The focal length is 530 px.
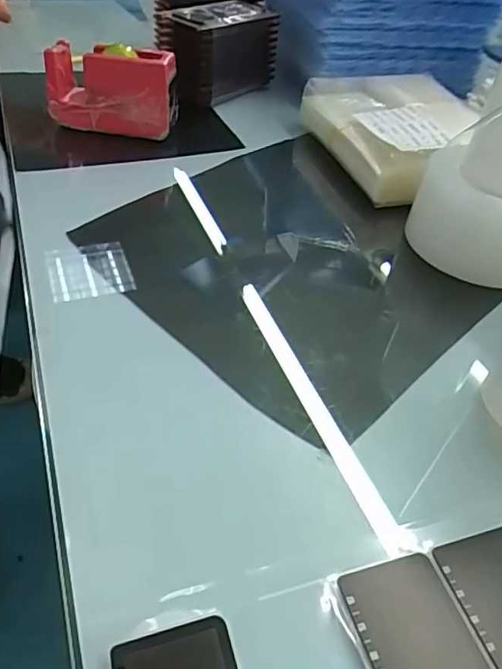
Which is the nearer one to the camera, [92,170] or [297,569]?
[297,569]

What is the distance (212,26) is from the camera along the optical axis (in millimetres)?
588

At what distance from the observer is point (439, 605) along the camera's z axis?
0.26 metres

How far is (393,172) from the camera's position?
490 mm

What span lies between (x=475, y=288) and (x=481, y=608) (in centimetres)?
26.5

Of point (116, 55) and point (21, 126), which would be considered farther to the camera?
point (21, 126)

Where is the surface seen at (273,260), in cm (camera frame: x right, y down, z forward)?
(7.7, -26.5, 185.5)

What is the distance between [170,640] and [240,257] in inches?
66.97

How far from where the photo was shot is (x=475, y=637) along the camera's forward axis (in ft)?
0.81

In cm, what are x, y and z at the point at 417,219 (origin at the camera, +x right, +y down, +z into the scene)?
(15.0, -10.4, 47.2)

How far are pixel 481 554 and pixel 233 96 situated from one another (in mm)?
591

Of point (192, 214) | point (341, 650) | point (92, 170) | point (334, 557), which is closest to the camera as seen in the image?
point (341, 650)

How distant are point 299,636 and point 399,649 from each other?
4.4 cm

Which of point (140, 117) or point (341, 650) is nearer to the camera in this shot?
point (341, 650)

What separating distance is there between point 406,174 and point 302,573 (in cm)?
37.0

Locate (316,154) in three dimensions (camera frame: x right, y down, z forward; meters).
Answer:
(0.081, -0.222, 0.637)

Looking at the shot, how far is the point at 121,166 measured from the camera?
1.763 feet

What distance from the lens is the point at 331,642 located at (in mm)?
241

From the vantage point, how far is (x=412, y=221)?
0.48 meters

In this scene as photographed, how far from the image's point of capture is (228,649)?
234 millimetres

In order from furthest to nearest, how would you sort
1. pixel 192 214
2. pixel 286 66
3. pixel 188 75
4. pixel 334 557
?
pixel 192 214 → pixel 286 66 → pixel 188 75 → pixel 334 557

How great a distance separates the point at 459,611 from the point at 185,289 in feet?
5.17

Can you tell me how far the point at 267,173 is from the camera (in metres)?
0.89
